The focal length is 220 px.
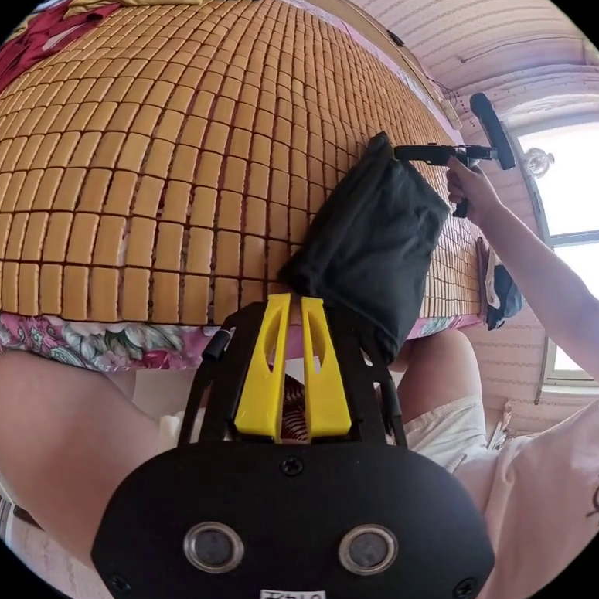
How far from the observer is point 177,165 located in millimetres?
154

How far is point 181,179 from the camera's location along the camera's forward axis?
15.7 centimetres

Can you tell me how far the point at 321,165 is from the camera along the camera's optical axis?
0.244 meters

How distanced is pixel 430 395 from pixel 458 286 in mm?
336

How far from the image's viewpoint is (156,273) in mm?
147

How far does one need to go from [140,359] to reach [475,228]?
1.131 m

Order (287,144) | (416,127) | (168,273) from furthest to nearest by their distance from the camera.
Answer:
(416,127) → (287,144) → (168,273)

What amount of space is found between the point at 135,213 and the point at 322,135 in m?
0.255

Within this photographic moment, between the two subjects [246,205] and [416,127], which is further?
[416,127]

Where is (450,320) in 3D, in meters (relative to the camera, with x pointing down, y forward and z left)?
(0.056, 0.492, -0.398)

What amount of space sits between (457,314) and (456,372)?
19.9 centimetres

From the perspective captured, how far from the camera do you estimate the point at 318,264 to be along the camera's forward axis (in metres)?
0.212

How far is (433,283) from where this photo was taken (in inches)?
15.95

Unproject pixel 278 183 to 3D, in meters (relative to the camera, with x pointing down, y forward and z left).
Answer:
(-0.122, 0.209, 0.022)

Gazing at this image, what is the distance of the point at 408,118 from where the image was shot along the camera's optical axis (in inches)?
17.32

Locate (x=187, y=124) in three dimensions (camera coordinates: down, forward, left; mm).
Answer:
(-170, 154, 110)

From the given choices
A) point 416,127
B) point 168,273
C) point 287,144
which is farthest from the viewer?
point 416,127

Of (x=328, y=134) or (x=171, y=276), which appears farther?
(x=328, y=134)

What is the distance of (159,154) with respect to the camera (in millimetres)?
143

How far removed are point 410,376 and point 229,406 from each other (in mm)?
497

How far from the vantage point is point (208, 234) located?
0.171m

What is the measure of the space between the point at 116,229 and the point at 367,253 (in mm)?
265
